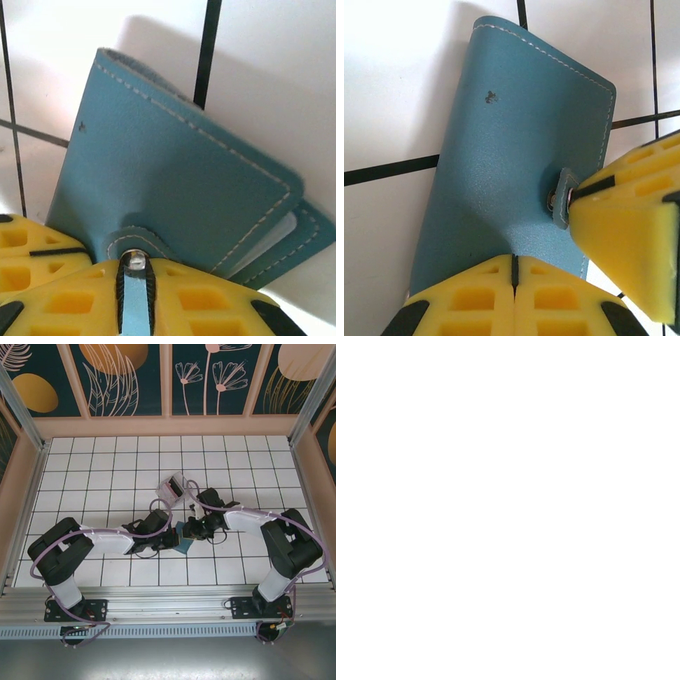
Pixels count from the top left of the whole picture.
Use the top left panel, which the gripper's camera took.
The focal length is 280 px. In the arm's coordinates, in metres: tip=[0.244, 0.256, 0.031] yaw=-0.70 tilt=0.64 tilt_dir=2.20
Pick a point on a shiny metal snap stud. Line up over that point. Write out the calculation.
Shiny metal snap stud: pixel (133, 259)
Where the gripper would land: (136, 273)
Error right in the picture ≈ -0.001 m
Error up in the picture ≈ 0.006 m
Picture right, in the arm's axes = (cos(yaw), sin(yaw)) = (cos(-0.70), sin(-0.70)) = (0.765, -0.644)
Picture up, in the arm's axes = (-sin(yaw), cos(yaw)) = (0.644, 0.765)
Move = error right × picture right + error up × picture up = -0.001 × (0.765, -0.644) + 0.006 × (0.644, 0.765) = (0.003, 0.005) m
Goal = tip + move = (0.244, 0.256) + (0.003, 0.005) = (0.247, 0.261) m
Distance to move = √(0.003² + 0.005²) = 0.006 m
Lined up before the move (within 0.02 m)? 0.006 < 0.02, so yes
